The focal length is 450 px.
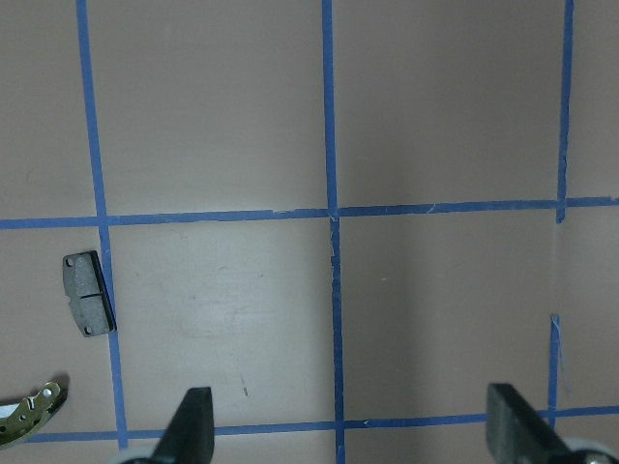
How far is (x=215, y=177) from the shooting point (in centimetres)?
45.9

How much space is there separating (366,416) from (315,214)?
23.4 centimetres

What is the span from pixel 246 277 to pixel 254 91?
19.2 cm

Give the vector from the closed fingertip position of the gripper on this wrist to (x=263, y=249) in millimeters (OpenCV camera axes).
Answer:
(-65, -39, 310)

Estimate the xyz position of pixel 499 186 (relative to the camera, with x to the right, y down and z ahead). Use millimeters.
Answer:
(195, -47, 470)

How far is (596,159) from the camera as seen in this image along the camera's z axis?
0.471 m

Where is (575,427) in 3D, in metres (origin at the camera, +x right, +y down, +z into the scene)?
(0.301, 0.226, 0.511)

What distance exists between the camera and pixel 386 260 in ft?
1.564

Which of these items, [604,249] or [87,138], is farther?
[604,249]

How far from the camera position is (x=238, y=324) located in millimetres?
481

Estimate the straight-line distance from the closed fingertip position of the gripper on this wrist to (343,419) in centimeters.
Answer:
37.2

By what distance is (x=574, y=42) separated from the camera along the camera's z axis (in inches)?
17.83

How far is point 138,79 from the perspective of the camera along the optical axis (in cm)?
44.3

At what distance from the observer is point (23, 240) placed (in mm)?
461

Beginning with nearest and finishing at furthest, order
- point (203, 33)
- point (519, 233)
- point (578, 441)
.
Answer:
1. point (203, 33)
2. point (519, 233)
3. point (578, 441)

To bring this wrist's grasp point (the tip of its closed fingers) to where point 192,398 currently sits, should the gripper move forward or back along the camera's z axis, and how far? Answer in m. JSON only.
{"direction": "back", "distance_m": 0.026}

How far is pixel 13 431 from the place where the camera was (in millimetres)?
459

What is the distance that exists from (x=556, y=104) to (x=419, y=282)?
0.232 m

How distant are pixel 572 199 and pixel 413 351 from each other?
23.5 centimetres

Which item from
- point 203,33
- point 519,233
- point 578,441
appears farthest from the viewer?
point 578,441

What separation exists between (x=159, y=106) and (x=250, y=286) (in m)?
0.205

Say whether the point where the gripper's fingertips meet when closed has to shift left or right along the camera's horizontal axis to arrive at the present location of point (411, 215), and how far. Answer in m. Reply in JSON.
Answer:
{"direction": "right", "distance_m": 0.091}

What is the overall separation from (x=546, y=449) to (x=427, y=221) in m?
0.374

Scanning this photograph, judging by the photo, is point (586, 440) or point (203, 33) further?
point (586, 440)

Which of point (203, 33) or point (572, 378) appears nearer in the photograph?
point (203, 33)

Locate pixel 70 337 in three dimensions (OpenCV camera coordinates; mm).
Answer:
(-260, 114, 476)

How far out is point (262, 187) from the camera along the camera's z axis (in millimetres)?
462
